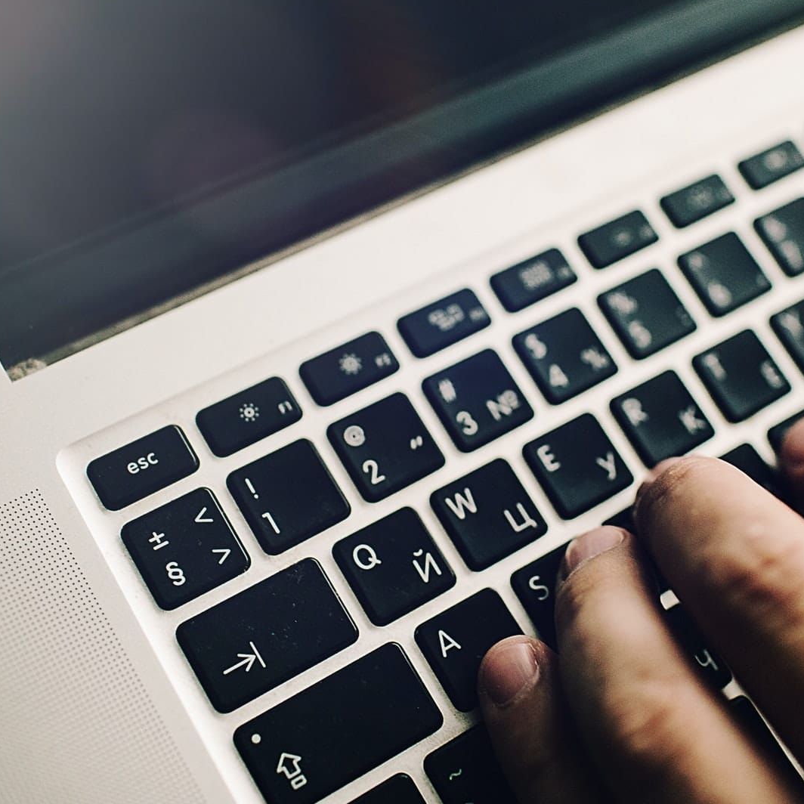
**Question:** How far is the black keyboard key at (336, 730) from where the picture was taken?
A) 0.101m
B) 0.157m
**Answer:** B)

